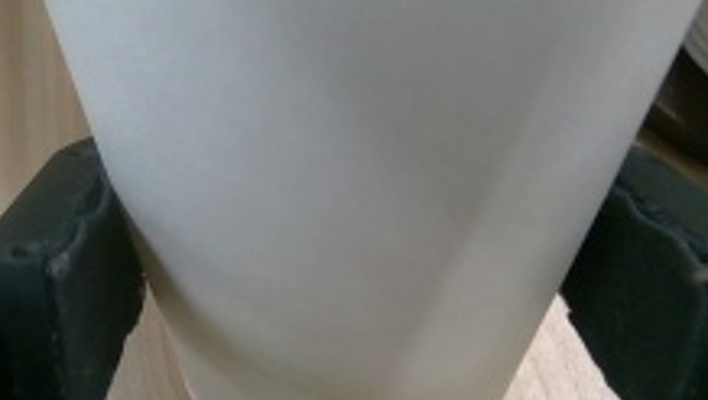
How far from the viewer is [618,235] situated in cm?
8.5

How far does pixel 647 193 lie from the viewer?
3.33 inches

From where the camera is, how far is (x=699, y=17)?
19.7cm

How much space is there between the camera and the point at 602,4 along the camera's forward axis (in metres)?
0.047

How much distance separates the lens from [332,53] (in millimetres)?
47

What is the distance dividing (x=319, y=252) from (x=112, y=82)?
0.023 m

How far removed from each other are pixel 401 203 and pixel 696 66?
176 millimetres

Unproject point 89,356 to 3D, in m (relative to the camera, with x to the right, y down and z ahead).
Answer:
(-0.028, 0.016, 0.074)

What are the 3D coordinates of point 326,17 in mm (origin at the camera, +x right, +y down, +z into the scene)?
(-2, -12, 44)

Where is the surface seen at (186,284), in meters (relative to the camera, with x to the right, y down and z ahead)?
(-0.018, 0.009, 0.075)

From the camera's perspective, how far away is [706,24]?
0.195 metres

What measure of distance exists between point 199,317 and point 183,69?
0.120 feet

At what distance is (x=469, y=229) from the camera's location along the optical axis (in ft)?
0.205

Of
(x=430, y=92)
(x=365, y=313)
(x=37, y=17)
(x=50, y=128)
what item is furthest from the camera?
(x=37, y=17)

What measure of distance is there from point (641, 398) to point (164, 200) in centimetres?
5.7

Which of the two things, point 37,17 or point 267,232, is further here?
point 37,17

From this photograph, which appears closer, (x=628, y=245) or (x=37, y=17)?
(x=628, y=245)

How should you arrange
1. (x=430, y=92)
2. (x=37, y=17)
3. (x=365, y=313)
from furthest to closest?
(x=37, y=17), (x=365, y=313), (x=430, y=92)

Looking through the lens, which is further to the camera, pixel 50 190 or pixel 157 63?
pixel 50 190

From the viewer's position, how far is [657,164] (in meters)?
0.092

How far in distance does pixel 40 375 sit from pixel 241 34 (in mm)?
43

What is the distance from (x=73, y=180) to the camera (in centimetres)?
7.9
